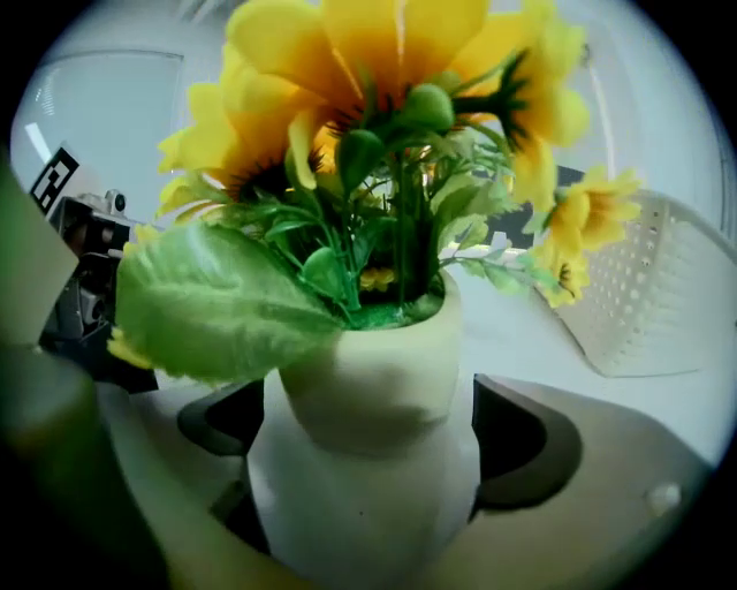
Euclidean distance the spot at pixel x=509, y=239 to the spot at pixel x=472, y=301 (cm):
31.9
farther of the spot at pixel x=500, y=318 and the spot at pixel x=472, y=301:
spot at pixel x=472, y=301
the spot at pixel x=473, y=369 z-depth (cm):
11.8
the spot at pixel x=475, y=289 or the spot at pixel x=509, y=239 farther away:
spot at pixel x=509, y=239
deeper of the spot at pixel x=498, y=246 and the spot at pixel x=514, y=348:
spot at pixel x=498, y=246
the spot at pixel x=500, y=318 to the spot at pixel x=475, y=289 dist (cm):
8.0
